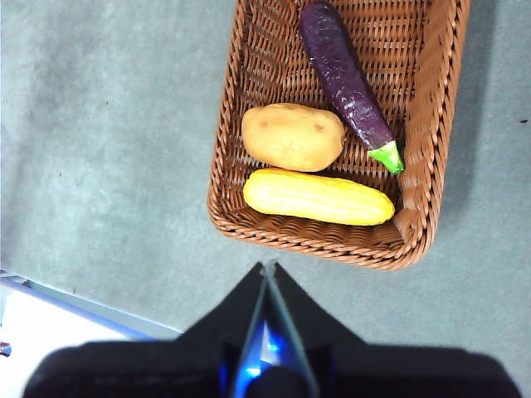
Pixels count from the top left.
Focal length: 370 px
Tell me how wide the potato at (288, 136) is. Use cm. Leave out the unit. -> 5.3
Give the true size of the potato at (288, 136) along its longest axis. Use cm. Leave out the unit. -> 8.9
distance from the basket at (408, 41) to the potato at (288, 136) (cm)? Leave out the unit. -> 14.5
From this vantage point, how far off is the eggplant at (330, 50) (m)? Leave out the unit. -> 0.318
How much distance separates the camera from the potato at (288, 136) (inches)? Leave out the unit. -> 12.0
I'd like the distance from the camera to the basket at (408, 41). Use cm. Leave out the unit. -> 33.7
